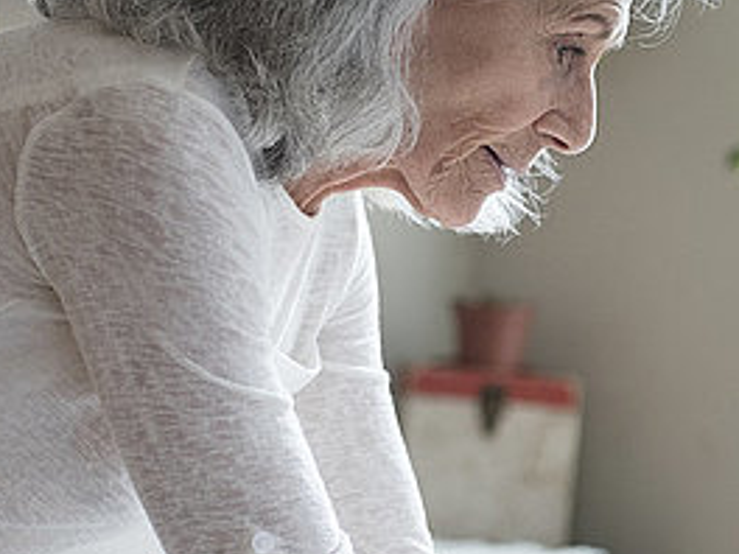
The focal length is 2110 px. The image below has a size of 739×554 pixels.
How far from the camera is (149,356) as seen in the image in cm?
105

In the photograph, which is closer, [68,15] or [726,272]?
[68,15]

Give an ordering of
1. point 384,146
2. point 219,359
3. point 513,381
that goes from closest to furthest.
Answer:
point 219,359 < point 384,146 < point 513,381

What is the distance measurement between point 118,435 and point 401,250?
2079 millimetres

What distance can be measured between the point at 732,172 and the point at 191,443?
6.76 feet

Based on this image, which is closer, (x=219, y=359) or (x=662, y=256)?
(x=219, y=359)

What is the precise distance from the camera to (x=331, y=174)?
131 cm

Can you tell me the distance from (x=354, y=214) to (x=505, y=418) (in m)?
1.56

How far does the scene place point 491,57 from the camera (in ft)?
4.20

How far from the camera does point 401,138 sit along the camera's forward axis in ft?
4.25

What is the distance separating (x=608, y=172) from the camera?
314cm

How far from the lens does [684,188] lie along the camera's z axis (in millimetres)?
3045

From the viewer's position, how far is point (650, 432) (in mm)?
3062

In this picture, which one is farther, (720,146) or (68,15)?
(720,146)

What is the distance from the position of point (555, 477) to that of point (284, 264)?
5.53 feet

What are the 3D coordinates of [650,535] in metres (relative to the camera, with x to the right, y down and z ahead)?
(0.41, 0.38, 3.05)

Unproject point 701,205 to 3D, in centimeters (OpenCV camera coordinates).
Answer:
(48, -10, 302)

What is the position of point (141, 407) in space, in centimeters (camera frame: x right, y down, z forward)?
(-11, 6, 105)

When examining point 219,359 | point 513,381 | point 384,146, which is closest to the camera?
point 219,359

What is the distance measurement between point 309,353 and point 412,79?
0.23 m

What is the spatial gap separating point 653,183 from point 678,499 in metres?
0.46

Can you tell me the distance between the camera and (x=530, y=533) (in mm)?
2955

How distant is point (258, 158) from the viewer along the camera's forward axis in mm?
1241
